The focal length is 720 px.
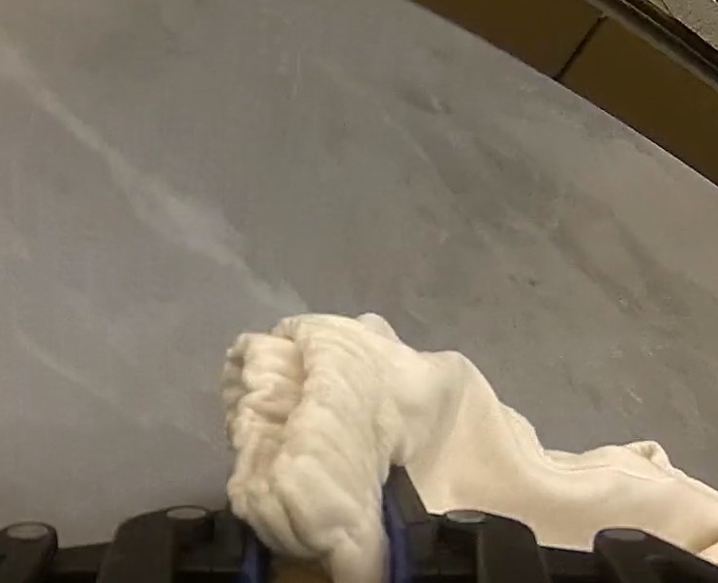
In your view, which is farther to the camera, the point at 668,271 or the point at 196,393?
the point at 668,271

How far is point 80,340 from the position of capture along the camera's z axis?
0.620ft

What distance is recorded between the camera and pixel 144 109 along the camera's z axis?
0.269 m

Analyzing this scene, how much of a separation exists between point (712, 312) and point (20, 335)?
37.2 centimetres

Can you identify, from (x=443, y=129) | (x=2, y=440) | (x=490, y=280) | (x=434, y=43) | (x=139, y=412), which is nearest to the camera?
(x=2, y=440)

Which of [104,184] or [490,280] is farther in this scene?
[490,280]

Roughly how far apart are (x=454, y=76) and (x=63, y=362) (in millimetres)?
321

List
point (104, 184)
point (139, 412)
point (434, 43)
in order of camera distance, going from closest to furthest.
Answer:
point (139, 412) → point (104, 184) → point (434, 43)

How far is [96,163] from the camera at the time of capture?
0.779 ft

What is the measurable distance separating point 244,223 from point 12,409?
0.112 m

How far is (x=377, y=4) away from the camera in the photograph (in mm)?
459

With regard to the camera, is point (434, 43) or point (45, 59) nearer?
point (45, 59)

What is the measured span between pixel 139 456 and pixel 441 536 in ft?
0.322

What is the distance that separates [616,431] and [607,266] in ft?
0.373

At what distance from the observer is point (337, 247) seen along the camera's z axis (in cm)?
26.8

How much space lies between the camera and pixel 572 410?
0.272 metres

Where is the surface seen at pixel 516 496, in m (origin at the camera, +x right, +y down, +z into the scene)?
(0.044, 0.057, 0.193)

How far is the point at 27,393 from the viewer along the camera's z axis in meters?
0.171

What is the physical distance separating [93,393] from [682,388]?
0.269 metres

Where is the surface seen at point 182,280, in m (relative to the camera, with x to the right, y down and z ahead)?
(-0.055, -0.004, 0.222)

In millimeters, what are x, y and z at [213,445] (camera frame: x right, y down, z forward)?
(-39, 41, 188)

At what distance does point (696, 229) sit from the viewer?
1.545 ft

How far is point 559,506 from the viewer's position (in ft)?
0.649
